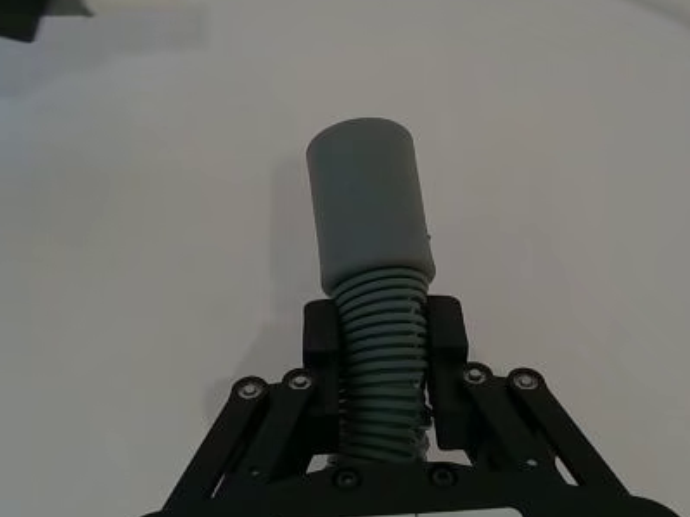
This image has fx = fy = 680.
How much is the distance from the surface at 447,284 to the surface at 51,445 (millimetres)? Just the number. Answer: 116
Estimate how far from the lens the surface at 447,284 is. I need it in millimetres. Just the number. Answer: 197
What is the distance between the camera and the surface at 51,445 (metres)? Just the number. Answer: 0.18
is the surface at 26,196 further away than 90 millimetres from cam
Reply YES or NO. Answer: YES.
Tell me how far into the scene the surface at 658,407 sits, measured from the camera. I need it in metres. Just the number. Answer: 0.18
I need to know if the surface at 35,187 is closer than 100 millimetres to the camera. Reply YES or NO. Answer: NO.
